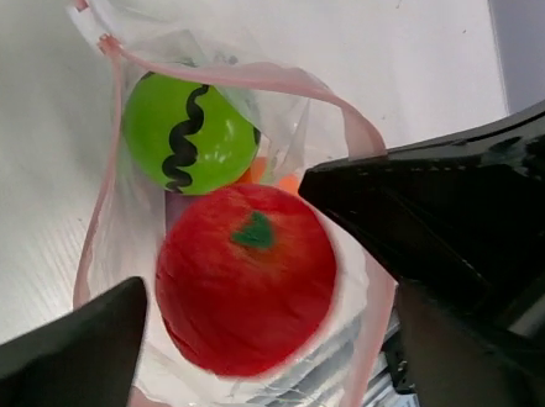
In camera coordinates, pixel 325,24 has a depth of 47 cm.
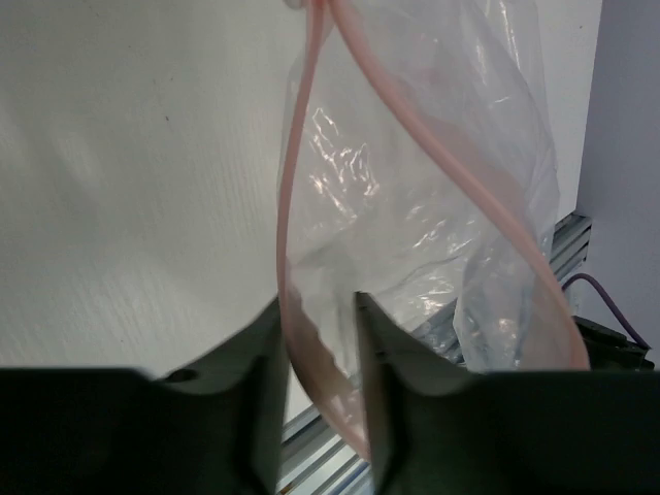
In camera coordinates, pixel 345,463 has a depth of 34 cm.
